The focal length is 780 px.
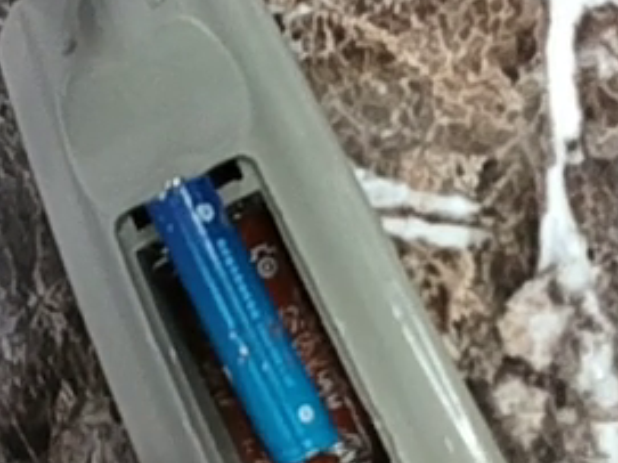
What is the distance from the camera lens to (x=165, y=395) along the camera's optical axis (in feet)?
0.361

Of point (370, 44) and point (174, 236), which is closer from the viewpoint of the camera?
point (174, 236)

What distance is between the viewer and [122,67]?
0.405ft

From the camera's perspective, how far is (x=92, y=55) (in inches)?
4.93

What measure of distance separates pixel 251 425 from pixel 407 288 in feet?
0.097

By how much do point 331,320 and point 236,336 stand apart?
0.013 metres

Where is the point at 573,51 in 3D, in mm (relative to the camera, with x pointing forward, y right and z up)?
(135, 48, 33)

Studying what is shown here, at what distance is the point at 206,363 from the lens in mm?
112

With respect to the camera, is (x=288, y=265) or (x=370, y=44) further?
(x=370, y=44)

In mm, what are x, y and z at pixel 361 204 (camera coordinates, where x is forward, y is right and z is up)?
(115, 8, 4)

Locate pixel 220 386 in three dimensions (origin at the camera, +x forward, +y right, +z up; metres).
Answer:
(0.111, -0.013, -0.022)

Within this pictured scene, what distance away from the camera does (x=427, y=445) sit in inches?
4.05

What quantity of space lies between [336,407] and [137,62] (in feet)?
0.206

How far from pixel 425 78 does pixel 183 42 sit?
0.044 m

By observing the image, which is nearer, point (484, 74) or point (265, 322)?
point (265, 322)

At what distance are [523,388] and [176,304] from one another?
56 millimetres

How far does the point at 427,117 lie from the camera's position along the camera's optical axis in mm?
136

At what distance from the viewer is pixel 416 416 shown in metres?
0.104

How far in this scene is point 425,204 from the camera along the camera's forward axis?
0.132 m

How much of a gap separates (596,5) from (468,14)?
25 mm

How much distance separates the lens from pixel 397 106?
0.451 ft
